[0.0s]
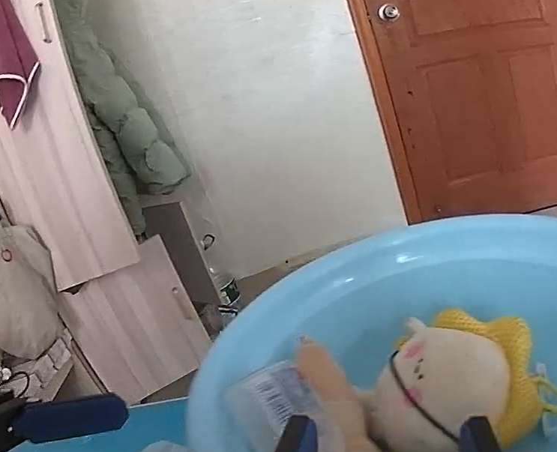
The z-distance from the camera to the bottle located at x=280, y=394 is twenty centimetres.
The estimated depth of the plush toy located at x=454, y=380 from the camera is twenty centimetres.
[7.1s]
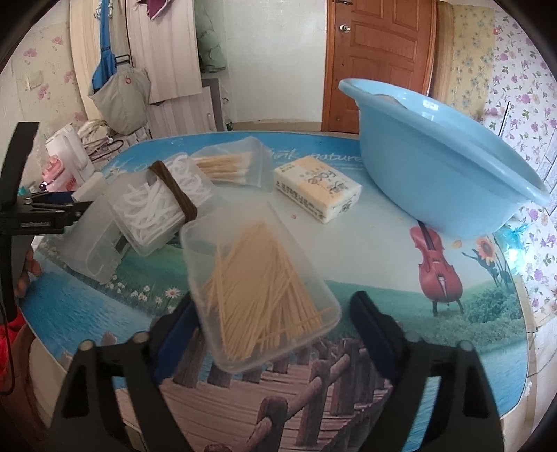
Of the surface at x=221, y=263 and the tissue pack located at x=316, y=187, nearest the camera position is the surface at x=221, y=263.
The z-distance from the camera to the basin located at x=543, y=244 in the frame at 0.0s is twenty-six centimetres.
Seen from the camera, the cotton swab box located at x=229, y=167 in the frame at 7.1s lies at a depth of twenty centimetres.
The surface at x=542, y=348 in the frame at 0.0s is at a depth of twenty-four centimetres.
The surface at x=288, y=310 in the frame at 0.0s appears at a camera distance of twenty-nine centimetres.
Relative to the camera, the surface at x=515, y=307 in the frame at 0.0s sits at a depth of twenty-seven centimetres.
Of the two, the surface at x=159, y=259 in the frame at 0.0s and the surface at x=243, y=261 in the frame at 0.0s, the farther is the surface at x=243, y=261 in the frame at 0.0s.
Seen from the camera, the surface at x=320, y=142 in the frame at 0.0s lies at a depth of one hundred sixty-three centimetres.
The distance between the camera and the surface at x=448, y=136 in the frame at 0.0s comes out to one hundred fifty-eight centimetres.
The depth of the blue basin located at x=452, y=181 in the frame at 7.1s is ten centimetres.
